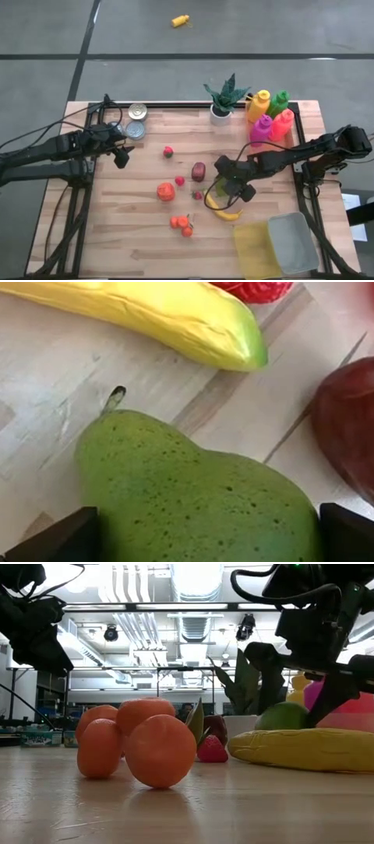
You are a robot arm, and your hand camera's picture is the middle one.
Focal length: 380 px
Which way is the green pear located at 201,560 from the fingertips, left or right, and how far (m)? Answer: left 0.006 metres
